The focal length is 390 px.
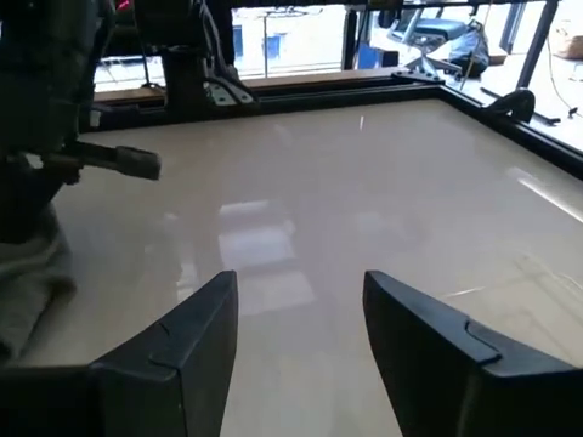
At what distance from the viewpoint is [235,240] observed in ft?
1.046

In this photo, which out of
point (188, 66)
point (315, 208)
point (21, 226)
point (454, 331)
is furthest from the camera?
point (188, 66)

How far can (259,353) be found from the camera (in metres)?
0.234

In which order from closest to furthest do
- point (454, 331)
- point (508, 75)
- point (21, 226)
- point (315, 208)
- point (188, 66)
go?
1. point (454, 331)
2. point (21, 226)
3. point (315, 208)
4. point (188, 66)
5. point (508, 75)

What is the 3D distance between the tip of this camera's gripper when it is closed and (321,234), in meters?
0.219

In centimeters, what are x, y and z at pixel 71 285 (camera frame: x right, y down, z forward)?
(-15.2, 4.6, 26.2)

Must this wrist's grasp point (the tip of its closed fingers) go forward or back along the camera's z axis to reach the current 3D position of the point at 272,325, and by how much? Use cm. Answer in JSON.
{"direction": "forward", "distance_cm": 14.1}

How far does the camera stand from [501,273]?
11.62 inches

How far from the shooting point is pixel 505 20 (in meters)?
3.395

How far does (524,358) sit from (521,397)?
13mm

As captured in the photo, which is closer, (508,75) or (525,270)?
(525,270)

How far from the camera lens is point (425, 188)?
390 millimetres

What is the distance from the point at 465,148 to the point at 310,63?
114.24 inches

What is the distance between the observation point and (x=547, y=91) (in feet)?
10.220

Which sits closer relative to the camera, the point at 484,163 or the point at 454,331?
the point at 454,331

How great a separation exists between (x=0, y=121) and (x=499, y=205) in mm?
388

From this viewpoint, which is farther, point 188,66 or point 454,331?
point 188,66

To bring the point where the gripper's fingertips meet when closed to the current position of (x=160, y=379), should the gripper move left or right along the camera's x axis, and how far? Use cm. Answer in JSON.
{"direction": "left", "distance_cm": 2.1}

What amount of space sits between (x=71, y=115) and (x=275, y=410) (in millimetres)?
209

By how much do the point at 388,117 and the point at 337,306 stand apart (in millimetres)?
352

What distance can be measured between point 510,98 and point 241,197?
374mm

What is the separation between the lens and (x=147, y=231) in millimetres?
327

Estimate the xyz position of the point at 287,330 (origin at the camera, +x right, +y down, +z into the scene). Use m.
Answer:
(-0.003, 0.070, 0.248)

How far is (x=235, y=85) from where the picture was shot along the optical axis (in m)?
0.539

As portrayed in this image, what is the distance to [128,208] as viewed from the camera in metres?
0.353

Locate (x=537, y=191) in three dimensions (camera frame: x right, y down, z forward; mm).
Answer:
(234, -26, 390)

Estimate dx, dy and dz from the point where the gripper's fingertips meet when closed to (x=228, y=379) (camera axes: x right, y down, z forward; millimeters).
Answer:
(-18, 18, -19)
